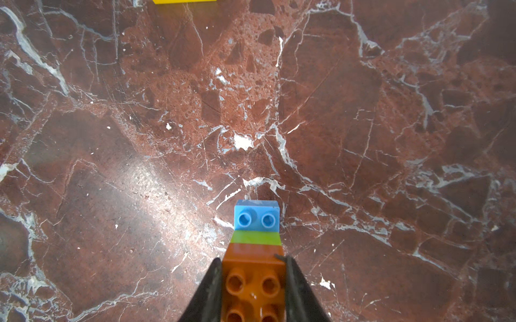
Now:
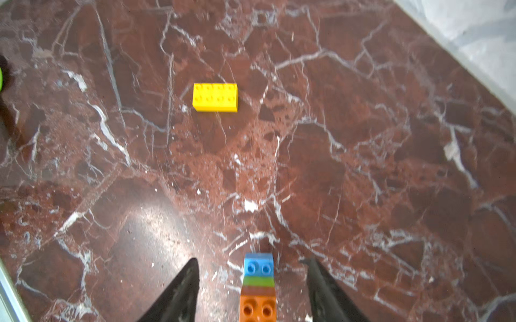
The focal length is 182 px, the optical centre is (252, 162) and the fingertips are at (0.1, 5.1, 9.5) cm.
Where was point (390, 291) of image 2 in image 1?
[437, 245]
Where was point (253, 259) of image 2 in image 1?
[247, 207]
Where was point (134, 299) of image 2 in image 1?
[98, 269]
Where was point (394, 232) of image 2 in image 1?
[447, 168]
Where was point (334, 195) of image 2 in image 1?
[363, 120]
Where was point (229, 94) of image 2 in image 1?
out of view
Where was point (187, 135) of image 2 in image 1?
[145, 44]
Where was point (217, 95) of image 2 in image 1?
out of view
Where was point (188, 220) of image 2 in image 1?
[157, 167]
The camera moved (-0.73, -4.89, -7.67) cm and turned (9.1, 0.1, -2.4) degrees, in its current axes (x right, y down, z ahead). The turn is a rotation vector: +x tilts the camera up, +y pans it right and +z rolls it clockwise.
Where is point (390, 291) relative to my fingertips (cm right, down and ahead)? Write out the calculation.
Same point in image 1: (437, 245)
Lens distortion: small
With the camera's turn undone = (437, 245) rotated by (-9.1, -0.1, 2.4) degrees = (450, 292)
Disparity in x = 450 − 390 = 60 px
Pixels from centre = 450 − 252 = 198 px
Depth = (focal length × move right − pixels from centre × move ahead) / disparity = (182 × (-0.73) − 198 × (-7.67)) / 60 = (-132.86 − (-1518.66)) / 60 = 1385.8 / 60 = 23.1 cm
Right of the camera ≈ 17.7 cm
Down from the camera ≈ 15.3 cm
Offset = (right, down, depth) − fingertips = (17.7, 15.3, 23.1) − (0.1, 5.1, 9.5) = (17.6, 10.2, 13.6) cm
Between the fingers? no
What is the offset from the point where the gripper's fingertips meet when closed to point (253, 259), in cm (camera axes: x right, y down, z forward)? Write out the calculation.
Same point in image 1: (247, 207)
Lens distortion: small, but non-square pixels can throw off triangulation
Depth by eye ≈ 19.8 cm
Right of the camera ≈ 0.1 cm
Down from the camera ≈ 9.9 cm
Offset = (right, down, depth) − fingertips = (0.1, 9.9, 19.8) − (0.1, 5.1, 9.5) = (0.0, 4.8, 10.3) cm
Between the fingers? no
